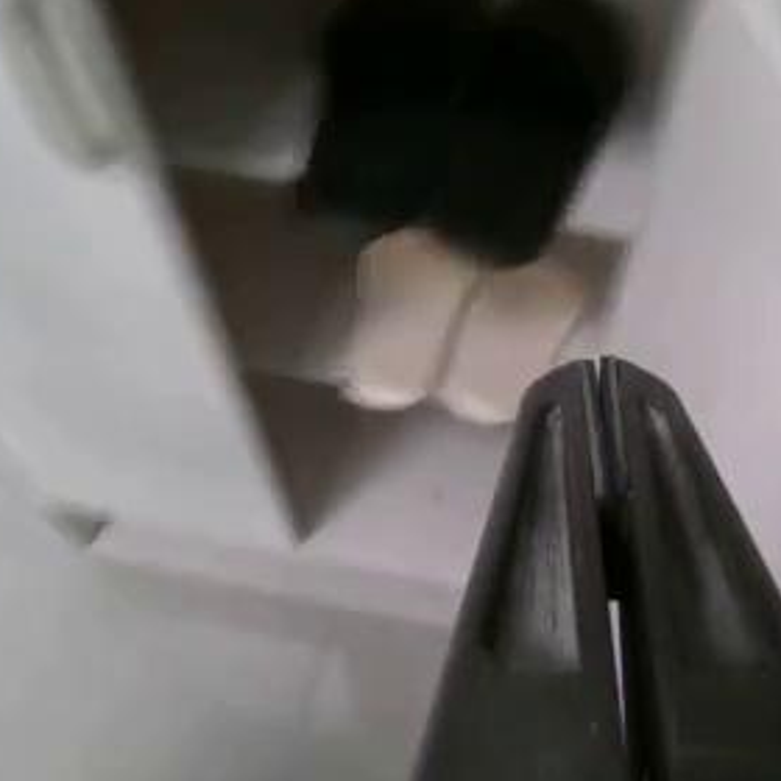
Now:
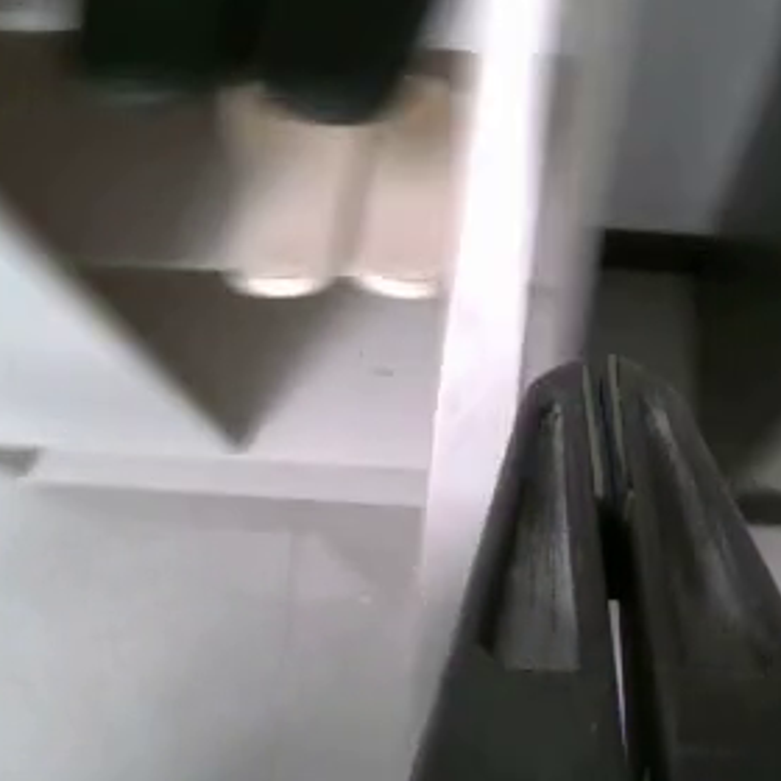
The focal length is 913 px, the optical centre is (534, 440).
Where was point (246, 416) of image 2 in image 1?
[314, 513]
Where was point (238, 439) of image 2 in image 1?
[303, 530]
